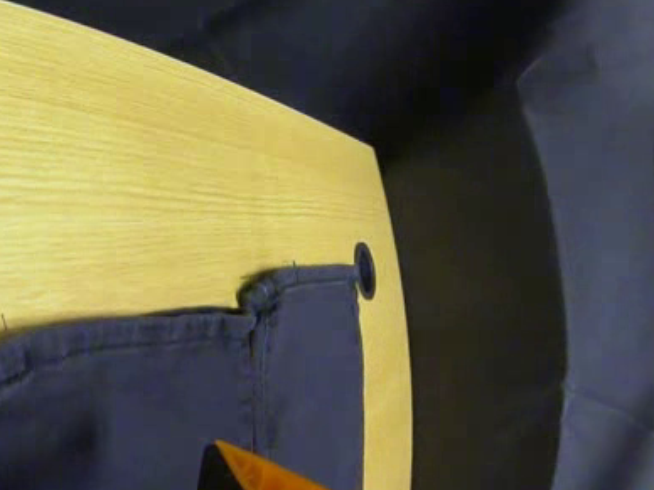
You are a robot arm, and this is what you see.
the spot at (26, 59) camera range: 159 mm
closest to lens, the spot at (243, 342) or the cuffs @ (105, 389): the cuffs @ (105, 389)
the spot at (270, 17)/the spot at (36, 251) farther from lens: the spot at (270, 17)
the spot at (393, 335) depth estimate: 539 mm
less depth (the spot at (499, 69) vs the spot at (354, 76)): the spot at (499, 69)
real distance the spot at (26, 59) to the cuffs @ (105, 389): 137 mm
